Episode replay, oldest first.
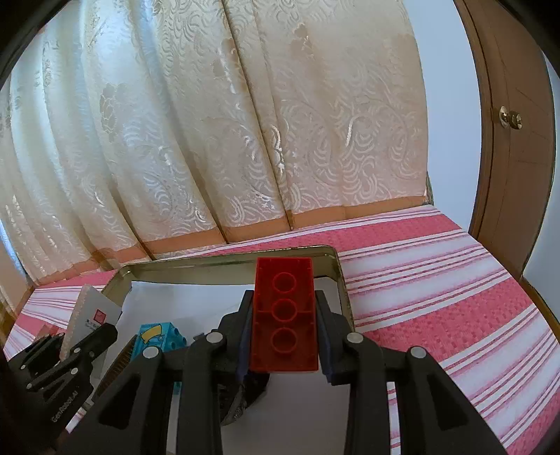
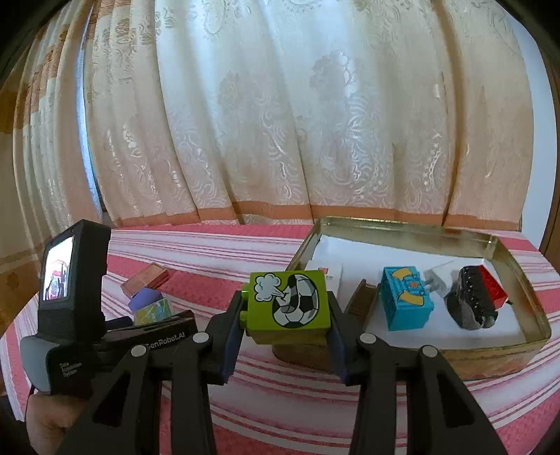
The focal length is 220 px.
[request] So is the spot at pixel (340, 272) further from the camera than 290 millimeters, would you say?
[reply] No
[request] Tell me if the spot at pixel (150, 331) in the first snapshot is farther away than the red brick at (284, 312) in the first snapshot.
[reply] Yes
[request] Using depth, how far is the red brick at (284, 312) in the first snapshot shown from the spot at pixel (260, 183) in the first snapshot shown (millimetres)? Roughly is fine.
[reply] About 216 millimeters
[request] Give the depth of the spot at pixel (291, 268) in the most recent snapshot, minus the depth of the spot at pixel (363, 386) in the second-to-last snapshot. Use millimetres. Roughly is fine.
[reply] 160 millimeters
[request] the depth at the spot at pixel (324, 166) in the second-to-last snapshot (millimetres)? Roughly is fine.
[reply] About 274 millimeters
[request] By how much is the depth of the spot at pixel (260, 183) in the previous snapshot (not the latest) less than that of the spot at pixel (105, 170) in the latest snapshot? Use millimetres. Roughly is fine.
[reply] 148 millimeters
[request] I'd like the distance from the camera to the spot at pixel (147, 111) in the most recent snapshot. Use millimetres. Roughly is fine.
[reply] About 316 millimeters
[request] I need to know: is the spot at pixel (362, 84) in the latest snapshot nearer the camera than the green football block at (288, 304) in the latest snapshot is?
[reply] No
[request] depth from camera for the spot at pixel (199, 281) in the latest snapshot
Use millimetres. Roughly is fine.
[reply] About 283 millimeters
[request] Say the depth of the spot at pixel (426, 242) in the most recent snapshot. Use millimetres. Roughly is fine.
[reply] About 261 millimeters
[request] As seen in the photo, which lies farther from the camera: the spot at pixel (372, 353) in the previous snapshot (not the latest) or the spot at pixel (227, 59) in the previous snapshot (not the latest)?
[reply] The spot at pixel (227, 59) in the previous snapshot (not the latest)
